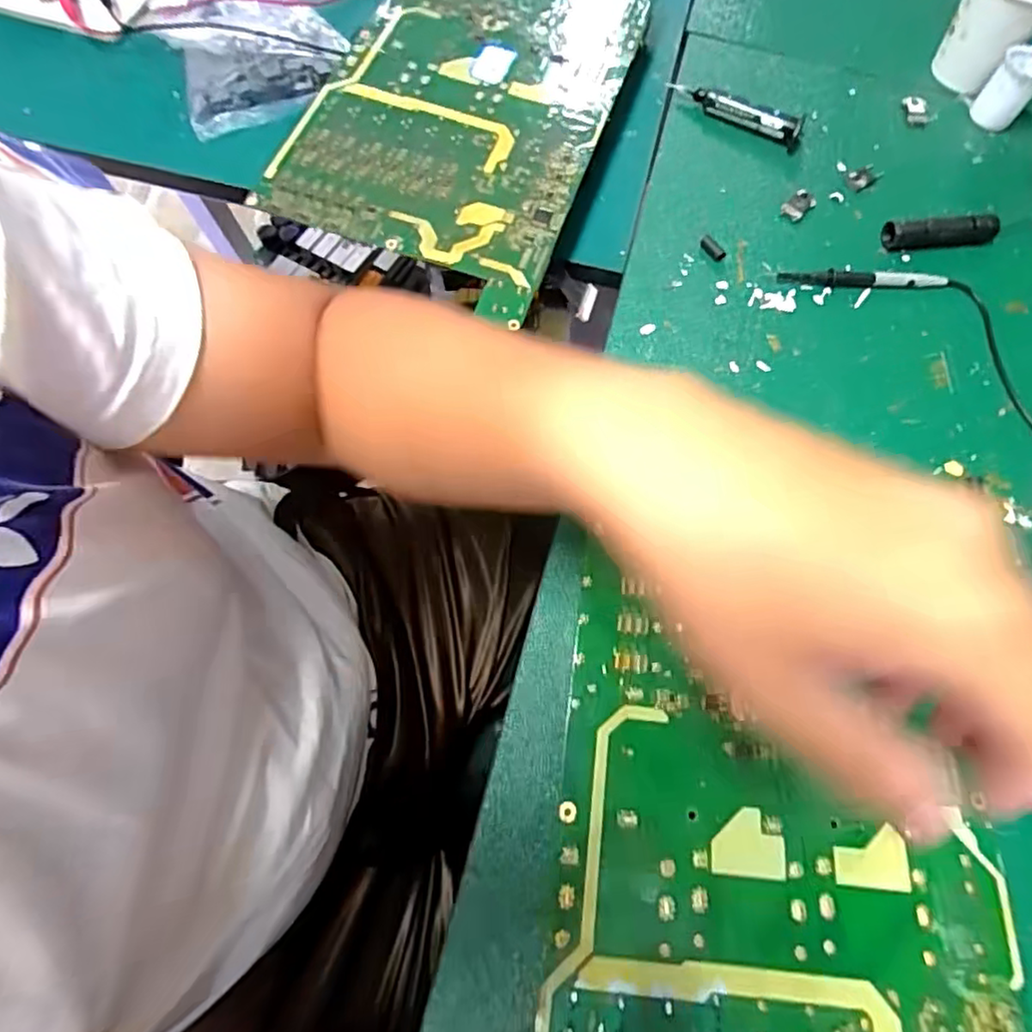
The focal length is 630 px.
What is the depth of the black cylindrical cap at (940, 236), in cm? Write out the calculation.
Edge pixels: (880, 239), (1000, 227)
True size: about 9.0 cm
Apparent size = sqrt((1000 - 880)^2 + (239 - 227)^2) = 121 px
Distance = focal length * true size / apparent size = 630 * 9.0 / 121 = 46.9 cm
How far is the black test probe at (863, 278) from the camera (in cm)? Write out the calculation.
Edge pixels: (776, 277), (950, 282)
True size: about 12.5 cm
Apparent size = sqrt((950 - 776)^2 + (282 - 277)^2) = 174 px
Distance = focal length * true size / apparent size = 630 * 12.5 / 174 = 45.3 cm
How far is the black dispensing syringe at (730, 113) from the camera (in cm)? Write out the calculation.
Edge pixels: (673, 89), (802, 132)
True size: about 10.9 cm
Apparent size = sqrt((802 - 673)^2 + (132 - 89)^2) = 136 px
Distance = focal length * true size / apparent size = 630 * 10.9 / 136 = 50.5 cm
